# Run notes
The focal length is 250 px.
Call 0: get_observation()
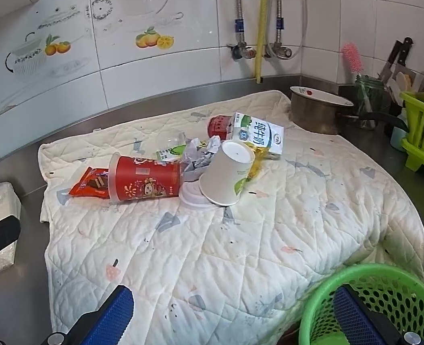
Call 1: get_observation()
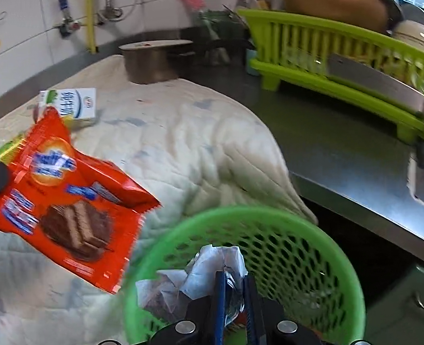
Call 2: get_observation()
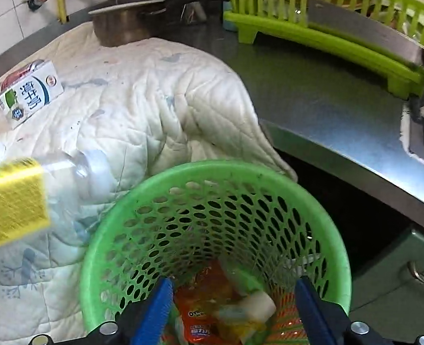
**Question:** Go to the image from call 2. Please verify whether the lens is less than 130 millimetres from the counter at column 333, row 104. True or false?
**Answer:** false

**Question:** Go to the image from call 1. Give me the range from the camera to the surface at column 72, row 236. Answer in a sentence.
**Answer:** The camera is separated from the surface at column 72, row 236 by 131 millimetres.

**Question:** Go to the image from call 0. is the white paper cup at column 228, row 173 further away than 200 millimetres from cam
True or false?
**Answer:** true

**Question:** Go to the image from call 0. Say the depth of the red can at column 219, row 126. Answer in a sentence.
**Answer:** The range from the camera to the red can at column 219, row 126 is 553 millimetres.

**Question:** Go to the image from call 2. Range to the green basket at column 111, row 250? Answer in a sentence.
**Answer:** The green basket at column 111, row 250 appears at a camera distance of 255 millimetres.

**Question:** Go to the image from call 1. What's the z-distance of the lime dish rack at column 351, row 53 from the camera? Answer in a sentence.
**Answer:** Measured from the camera, the lime dish rack at column 351, row 53 is 344 millimetres away.

